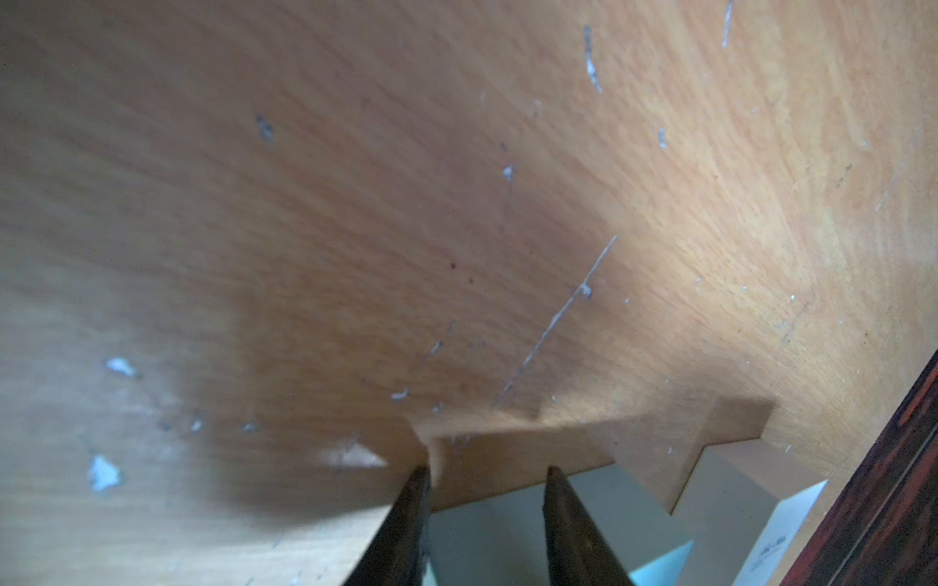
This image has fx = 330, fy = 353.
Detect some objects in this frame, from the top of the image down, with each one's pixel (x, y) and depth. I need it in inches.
1. white box: [742, 505], 6.6 in
2. white box: [499, 540], 4.0 in

